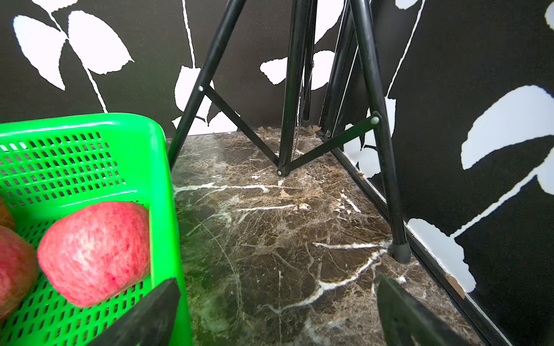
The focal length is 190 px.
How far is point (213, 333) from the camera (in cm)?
17.1
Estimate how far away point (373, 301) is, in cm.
19.8
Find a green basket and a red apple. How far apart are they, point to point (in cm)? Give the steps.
Green basket: pixel (78, 161), depth ~ 23.2 cm
Red apple: pixel (95, 246), depth ~ 14.0 cm
Gap across the image ~ 12.4 cm
Depth gap = 23.2 - 14.0 = 9.2 cm
Total distance = sqrt(gap across the image**2 + depth gap**2) = sqrt(12.4**2 + 9.2**2) = 15.4 cm
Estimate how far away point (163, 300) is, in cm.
7.9
